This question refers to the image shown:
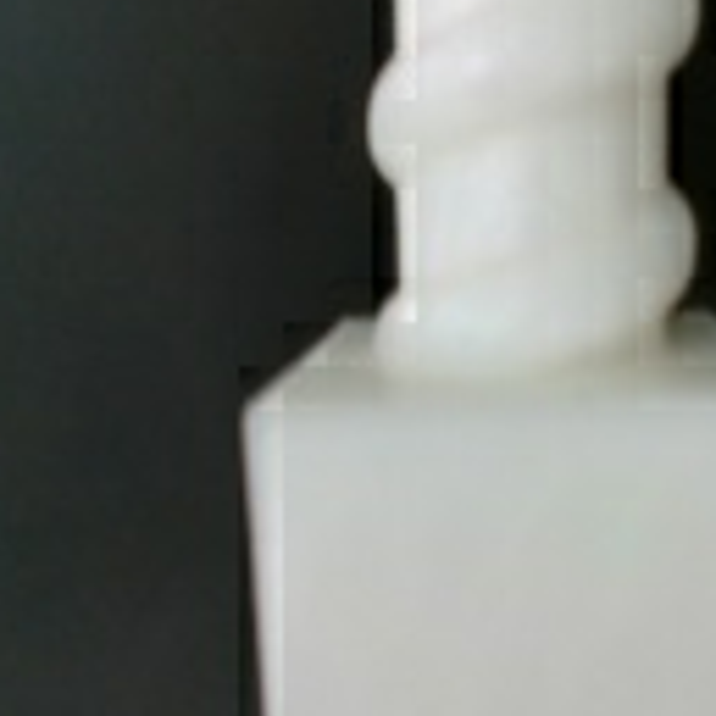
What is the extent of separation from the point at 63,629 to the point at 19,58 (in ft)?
0.122

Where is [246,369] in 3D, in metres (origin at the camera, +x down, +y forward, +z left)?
(0.001, 0.100, 0.012)

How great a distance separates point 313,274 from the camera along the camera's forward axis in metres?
0.097

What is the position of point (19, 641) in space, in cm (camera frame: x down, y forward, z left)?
(1.9, 10.9, 3.9)

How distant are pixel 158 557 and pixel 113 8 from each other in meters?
0.035

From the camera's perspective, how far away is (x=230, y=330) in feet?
0.326

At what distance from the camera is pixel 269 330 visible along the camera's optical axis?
0.325 ft

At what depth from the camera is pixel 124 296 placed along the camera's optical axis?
10.0 cm

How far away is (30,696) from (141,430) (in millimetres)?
24

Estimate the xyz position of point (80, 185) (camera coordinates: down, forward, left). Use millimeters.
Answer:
(-10, 98, 29)

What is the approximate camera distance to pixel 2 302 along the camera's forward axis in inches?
4.00

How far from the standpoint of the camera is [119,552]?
0.346ft

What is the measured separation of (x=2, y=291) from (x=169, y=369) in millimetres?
18

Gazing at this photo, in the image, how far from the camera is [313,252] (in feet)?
0.318

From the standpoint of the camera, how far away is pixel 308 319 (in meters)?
0.098

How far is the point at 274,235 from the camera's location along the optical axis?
0.097 meters
